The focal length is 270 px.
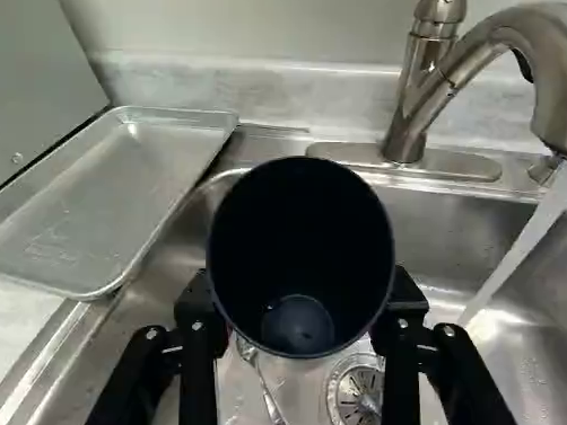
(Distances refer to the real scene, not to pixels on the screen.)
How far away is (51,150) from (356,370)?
0.541m

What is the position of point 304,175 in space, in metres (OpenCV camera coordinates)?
(0.011, -0.020, 0.142)

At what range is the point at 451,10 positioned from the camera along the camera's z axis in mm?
228

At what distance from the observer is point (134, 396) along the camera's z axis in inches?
3.91

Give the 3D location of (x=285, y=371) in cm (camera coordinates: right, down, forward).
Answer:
(0.3, 23.0, 39.3)

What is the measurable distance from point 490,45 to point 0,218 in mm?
516

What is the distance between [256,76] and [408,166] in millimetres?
261

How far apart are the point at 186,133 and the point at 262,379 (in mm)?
394

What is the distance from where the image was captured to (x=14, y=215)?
1.112 feet

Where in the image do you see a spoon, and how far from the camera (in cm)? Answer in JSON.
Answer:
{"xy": [265, 392], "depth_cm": 37.8}

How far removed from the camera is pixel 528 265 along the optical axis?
0.348 metres

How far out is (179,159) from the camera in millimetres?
400

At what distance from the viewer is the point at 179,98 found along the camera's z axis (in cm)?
46.3

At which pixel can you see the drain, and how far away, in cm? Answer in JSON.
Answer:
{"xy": [360, 403], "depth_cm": 36.7}

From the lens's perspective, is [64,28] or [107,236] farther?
[64,28]

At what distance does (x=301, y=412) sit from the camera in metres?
0.364

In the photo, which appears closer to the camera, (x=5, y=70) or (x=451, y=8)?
(x=451, y=8)

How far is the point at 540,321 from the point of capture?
37.3cm

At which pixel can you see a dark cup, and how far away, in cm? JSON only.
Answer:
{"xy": [301, 231], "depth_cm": 16.8}

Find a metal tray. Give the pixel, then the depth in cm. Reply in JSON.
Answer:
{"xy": [96, 202], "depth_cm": 35.0}

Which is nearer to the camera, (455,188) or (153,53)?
(455,188)
